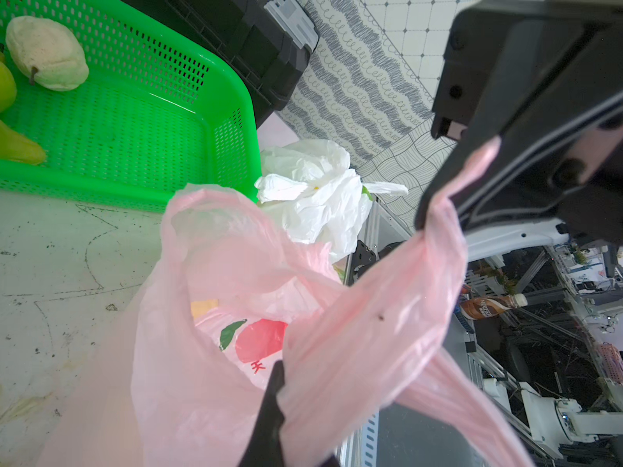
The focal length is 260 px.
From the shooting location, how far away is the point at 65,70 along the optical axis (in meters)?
0.28

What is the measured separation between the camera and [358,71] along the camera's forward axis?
594 millimetres

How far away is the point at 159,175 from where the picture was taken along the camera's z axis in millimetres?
371

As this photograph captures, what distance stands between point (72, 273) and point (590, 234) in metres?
0.41

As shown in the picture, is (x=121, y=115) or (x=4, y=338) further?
(x=121, y=115)

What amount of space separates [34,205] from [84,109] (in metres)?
0.15

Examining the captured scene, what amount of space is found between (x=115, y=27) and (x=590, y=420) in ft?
4.70

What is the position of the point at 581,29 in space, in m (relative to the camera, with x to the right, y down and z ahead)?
(0.088, -0.063, 0.093)

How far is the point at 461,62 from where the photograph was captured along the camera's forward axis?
129 millimetres

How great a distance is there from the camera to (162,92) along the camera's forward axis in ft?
1.34

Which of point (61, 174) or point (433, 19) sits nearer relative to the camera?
point (61, 174)

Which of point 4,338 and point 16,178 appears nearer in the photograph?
point 16,178

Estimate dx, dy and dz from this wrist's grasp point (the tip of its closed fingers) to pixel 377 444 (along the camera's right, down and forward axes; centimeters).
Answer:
(12.1, 29.5, 38.1)

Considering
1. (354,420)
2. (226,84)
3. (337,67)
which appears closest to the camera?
(354,420)

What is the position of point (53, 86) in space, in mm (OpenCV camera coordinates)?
(-316, -168, 289)

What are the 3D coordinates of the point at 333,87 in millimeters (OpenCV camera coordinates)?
(49, -328, 631)

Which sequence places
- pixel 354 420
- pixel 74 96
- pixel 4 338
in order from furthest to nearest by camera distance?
pixel 74 96 → pixel 4 338 → pixel 354 420

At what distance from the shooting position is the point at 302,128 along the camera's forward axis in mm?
723

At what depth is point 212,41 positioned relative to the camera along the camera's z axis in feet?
1.32

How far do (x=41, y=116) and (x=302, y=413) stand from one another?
1.424 feet

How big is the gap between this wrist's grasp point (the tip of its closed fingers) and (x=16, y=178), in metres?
0.27

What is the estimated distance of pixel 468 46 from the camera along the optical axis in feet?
0.41

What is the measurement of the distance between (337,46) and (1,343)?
26.77 inches

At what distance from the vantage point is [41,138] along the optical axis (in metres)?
0.28

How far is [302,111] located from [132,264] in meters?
0.55

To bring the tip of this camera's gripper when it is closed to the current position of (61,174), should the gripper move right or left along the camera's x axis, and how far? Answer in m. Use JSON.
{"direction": "left", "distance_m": 0.212}

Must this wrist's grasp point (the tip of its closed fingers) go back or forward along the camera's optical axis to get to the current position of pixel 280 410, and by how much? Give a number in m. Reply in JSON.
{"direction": "back", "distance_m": 0.025}
